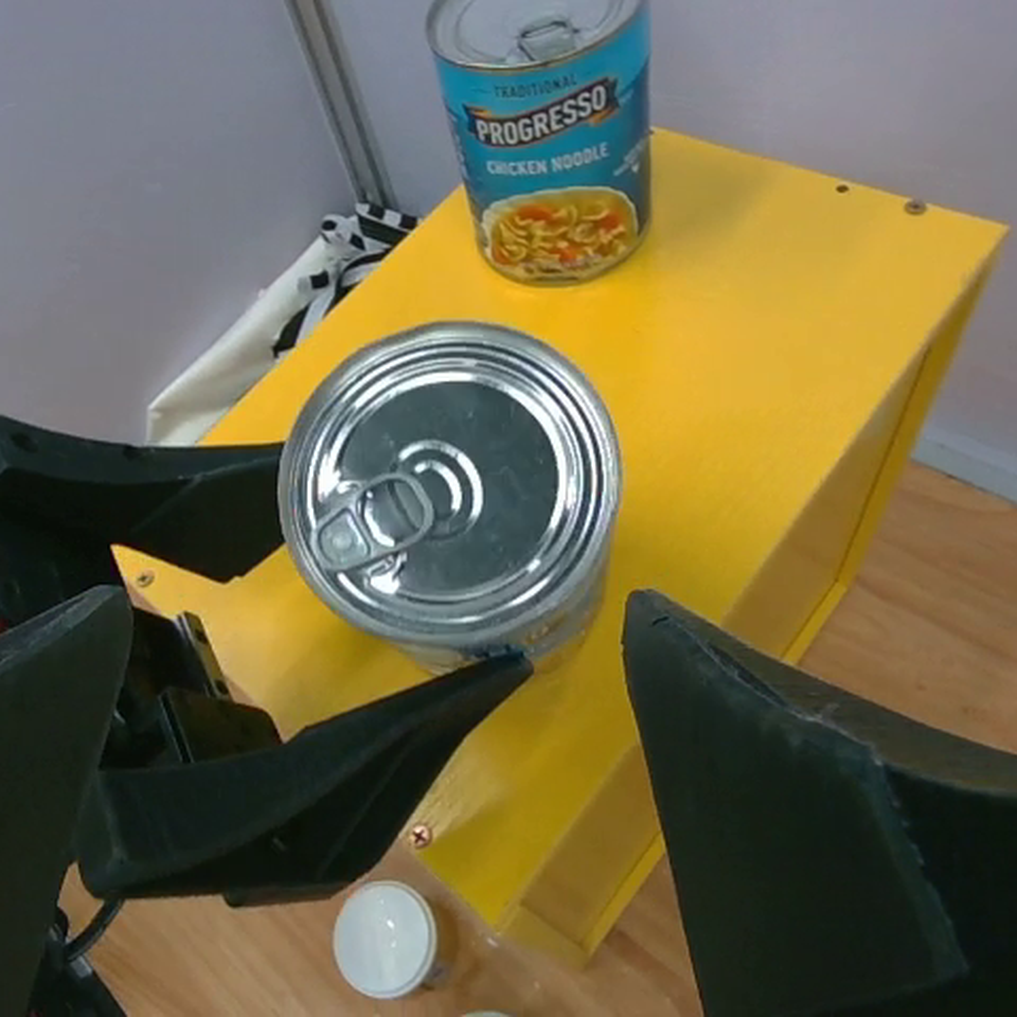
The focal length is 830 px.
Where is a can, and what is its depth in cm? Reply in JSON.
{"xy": [539, 75], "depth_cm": 29.7}
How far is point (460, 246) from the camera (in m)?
0.415
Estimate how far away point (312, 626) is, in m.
0.327
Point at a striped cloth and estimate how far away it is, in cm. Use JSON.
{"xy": [361, 238], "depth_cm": 89.4}
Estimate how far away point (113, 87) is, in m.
0.681
